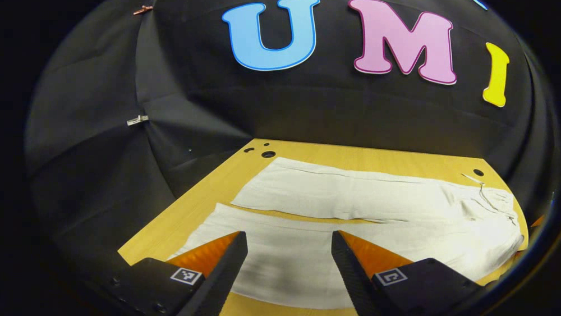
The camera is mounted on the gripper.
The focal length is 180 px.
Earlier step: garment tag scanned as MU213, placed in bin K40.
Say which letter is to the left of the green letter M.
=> The letter M is pink, not green, and the letter to its left is a U.
How far is point [201, 218] from me, looking through this camera, in millimetres? A rough figure will do.
=> 386 millimetres
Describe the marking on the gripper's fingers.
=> Each finger has a small square tag with a black-and-white pattern.
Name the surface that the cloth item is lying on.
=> A yellowish wooden tabletop
What's the range from the camera to point [419, 120], in millimetres? A rough figure will do.
=> 474 millimetres
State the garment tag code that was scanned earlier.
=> The garment tag was scanned as MU213.
How much more distant from the viewpoint is the cuffs at pixel [224, 212] than the trousers at pixel [358, 229], in millimetres? A rough figure will do.
=> 85 millimetres
